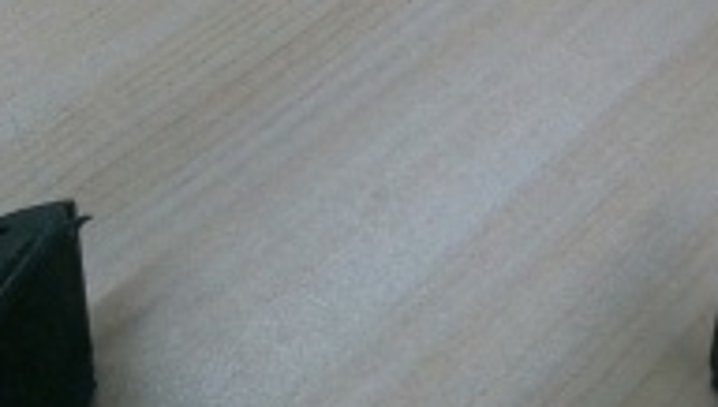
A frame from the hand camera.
depth to point (200, 225)	115mm.
depth to point (207, 181)	118mm.
depth to point (502, 181)	120mm.
depth to point (50, 132)	121mm.
depth to point (357, 24)	132mm.
depth to point (443, 54)	130mm.
